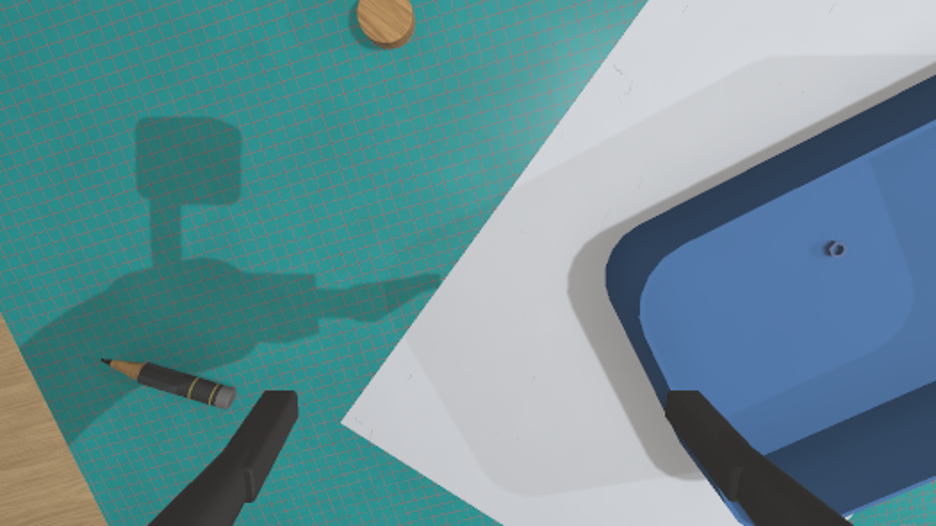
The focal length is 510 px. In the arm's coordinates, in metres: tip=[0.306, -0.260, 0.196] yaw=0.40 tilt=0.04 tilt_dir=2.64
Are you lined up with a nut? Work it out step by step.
Nut: at (840, 248)
Going straight down, the gripper lands at: (469, 255)
Gap right in the image: about 0.236 m
Gap up in the image: about 0.007 m
Image right, in the arm's axes = (cos(yaw), sin(yaw)) = (cos(0.40), sin(0.40)) = (0.921, 0.389)
Image up, in the arm's axes = (-sin(yaw), cos(yaw)) = (-0.389, 0.921)
Move = gap right * image right + gap up * image up = 0.236 * (0.921, 0.389) + 0.007 * (-0.389, 0.921) = (0.215, 0.098) m
Target = tip + move = (0.306, -0.260) + (0.215, 0.098) = (0.521, -0.162) m
Length of the move = sqrt(0.215^2 + 0.098^2) = 0.236 m
Lined up (within 0.02 m)? 0.236 >= 0.02, so no
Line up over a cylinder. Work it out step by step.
Cylinder: at (385, 16)
Going straight down, the gripper lands at: (469, 255)
Gap right in the image: about -0.047 m
Gap up in the image: about 0.140 m
Image right, in the arm's axes = (cos(yaw), sin(yaw)) = (cos(0.40), sin(0.40)) = (0.921, 0.389)
Image up, in the arm's axes = (-sin(yaw), cos(yaw)) = (-0.389, 0.921)
Move = gap right * image right + gap up * image up = -0.047 * (0.921, 0.389) + 0.140 * (-0.389, 0.921) = (-0.098, 0.111) m
Target = tip + move = (0.306, -0.260) + (-0.098, 0.111) = (0.208, -0.149) m
Length of the move = sqrt((-0.098)^2 + 0.111^2) = 0.148 m
Already lined up (within 0.02 m)? 0.148 >= 0.02, so no
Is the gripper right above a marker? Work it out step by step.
Marker: at (177, 382)
Going straight down, the gripper lands at: (469, 255)
Gap right in the image: about -0.194 m
Gap up in the image: about -0.085 m
Image right, in the arm's axes = (cos(yaw), sin(yaw)) = (cos(0.40), sin(0.40)) = (0.921, 0.389)
Image up, in the arm's axes = (-sin(yaw), cos(yaw)) = (-0.389, 0.921)
Move = gap right * image right + gap up * image up = -0.194 * (0.921, 0.389) + (-0.085) * (-0.389, 0.921) = (-0.146, -0.154) m
Target = tip + move = (0.306, -0.260) + (-0.146, -0.154) = (0.160, -0.414) m
Length of the move = sqrt((-0.146)^2 + (-0.154)^2) = 0.212 m
Lined up (within 0.02 m)? 0.212 >= 0.02, so no
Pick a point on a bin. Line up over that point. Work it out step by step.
Bin: at (869, 323)
Going straight down, the gripper lands at: (469, 255)
Gap right in the image: about 0.265 m
Gap up in the image: about -0.045 m
Image right, in the arm's axes = (cos(yaw), sin(yaw)) = (cos(0.40), sin(0.40)) = (0.921, 0.389)
Image up, in the arm's axes = (-sin(yaw), cos(yaw)) = (-0.389, 0.921)
Move = gap right * image right + gap up * image up = 0.265 * (0.921, 0.389) + (-0.045) * (-0.389, 0.921) = (0.262, 0.062) m
Target = tip + move = (0.306, -0.260) + (0.262, 0.062) = (0.568, -0.198) m
Length of the move = sqrt(0.262^2 + 0.062^2) = 0.269 m
Already lined up (within 0.02 m)? 0.269 >= 0.02, so no
